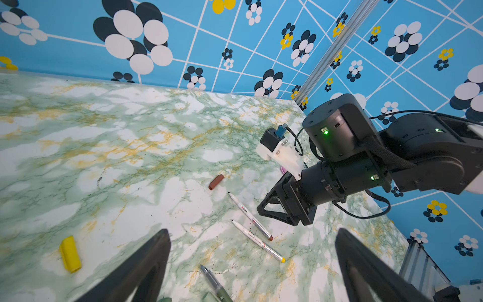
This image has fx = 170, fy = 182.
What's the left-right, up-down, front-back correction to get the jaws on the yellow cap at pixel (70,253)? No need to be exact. Left 0.23 meters; down 0.13 meters; forward 0.07 meters
